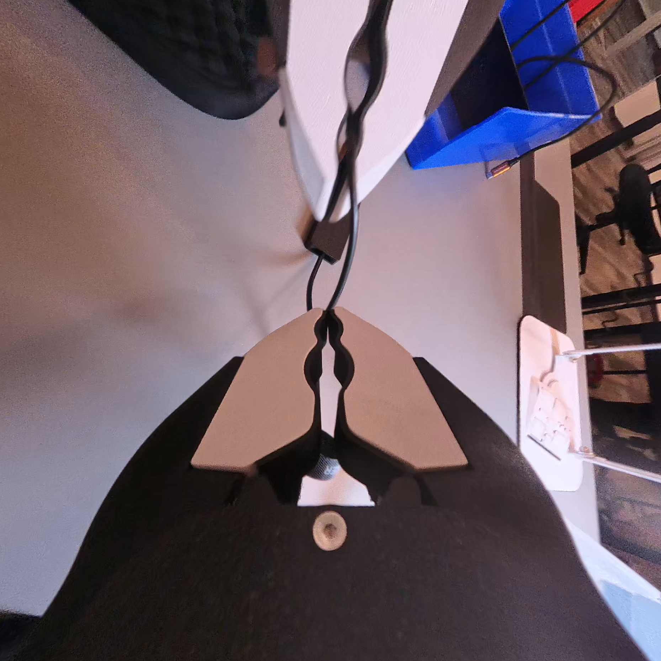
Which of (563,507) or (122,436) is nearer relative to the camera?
(122,436)

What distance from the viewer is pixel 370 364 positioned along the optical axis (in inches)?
3.66

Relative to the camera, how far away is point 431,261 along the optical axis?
32.1 cm

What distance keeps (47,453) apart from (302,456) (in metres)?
0.159

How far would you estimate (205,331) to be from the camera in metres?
0.192

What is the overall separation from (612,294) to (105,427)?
7.285 feet

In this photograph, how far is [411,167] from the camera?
1.067 ft

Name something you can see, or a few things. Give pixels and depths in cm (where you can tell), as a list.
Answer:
- blue bin [506,136]
- white sign stand [550,395]: 38.7 cm
- cable [349,261]
- red bin [595,3]: 53.5 cm
- small black hub [323,239]: 24.1 cm

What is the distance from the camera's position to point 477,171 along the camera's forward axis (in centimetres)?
39.8

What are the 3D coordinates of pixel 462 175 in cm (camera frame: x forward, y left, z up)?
(37.8, -17.4, 20.5)

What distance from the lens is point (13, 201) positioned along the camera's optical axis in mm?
151

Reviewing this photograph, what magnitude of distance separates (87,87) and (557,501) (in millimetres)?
627

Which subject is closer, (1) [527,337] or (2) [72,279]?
(2) [72,279]

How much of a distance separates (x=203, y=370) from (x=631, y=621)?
0.465m

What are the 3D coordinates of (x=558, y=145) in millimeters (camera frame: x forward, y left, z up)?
(572, -455, 369)

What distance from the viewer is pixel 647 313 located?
3301 millimetres

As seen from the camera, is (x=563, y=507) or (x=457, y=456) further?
(x=563, y=507)

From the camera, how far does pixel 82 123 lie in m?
0.172
